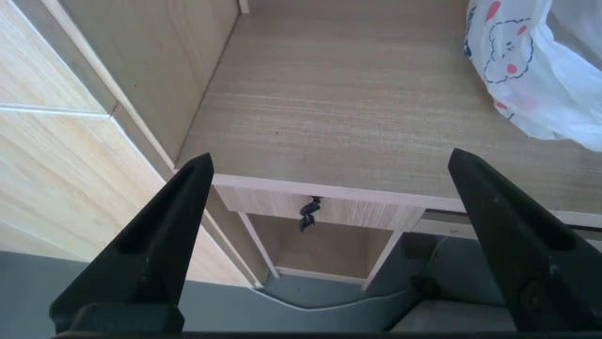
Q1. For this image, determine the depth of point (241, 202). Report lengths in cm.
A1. That's 43 centimeters.

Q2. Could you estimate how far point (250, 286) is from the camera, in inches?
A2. 33 inches or so.

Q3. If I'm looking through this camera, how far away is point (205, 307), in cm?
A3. I'd say 89 centimeters.

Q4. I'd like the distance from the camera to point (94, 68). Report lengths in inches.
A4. It's roughly 9 inches from the lens.

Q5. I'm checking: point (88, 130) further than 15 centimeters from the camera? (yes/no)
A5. Yes

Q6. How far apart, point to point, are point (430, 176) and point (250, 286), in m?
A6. That's roughly 0.66 meters.

